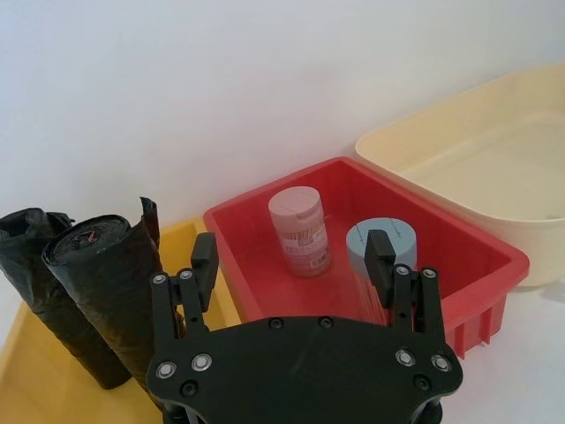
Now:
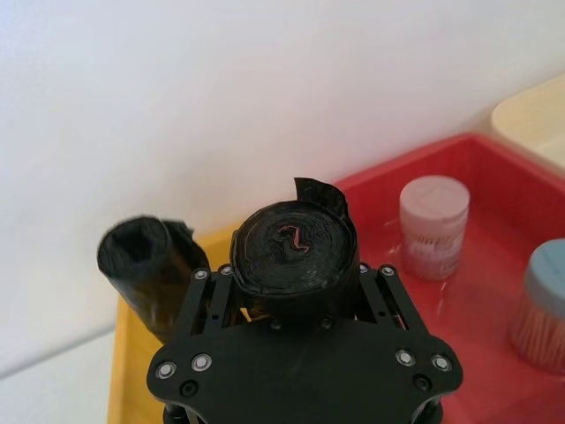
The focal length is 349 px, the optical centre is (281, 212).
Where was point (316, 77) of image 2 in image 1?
[197, 111]
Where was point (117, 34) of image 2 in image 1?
[20, 73]
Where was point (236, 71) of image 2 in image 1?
[125, 105]
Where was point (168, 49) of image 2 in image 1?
[65, 87]
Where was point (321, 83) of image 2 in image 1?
[203, 116]
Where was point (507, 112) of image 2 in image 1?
[373, 142]
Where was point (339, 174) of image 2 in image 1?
[231, 192]
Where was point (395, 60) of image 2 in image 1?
[266, 99]
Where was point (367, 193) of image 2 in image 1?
[256, 207]
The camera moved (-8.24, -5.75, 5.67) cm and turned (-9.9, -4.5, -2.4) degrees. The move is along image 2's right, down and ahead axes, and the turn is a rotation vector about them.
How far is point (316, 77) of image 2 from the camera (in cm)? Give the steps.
Same point in image 1: (197, 111)
Lens distortion: small
Without the rotation = (197, 111) rotated by (9.9, 4.5, 2.4) degrees = (227, 41)
Parallax in x = 227 − 316 = -89 px
Pixels from centre = 227 − 281 = -54 px
Depth = (focal length × move right − pixels from centre × move ahead) ÷ parallax = (349 × (-8.24) − (-54) × 5.67) ÷ (-89) = (-2875.76 − (-306.18)) ÷ (-89) = -2569.58 ÷ (-89) = 28.9 cm
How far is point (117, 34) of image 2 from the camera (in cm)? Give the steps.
Same point in image 1: (20, 73)
Lens distortion: small
Without the rotation = (20, 73) rotated by (9.9, 4.5, 2.4) degrees = (47, -4)
Parallax in x = 47 − 117 = -70 px
Pixels from centre = 47 − 281 = -234 px
Depth = (focal length × move right − pixels from centre × move ahead) ÷ parallax = (349 × (-8.24) − (-234) × 5.67) ÷ (-70) = (-2875.76 − (-1326.78)) ÷ (-70) = -1548.98 ÷ (-70) = 22.1 cm
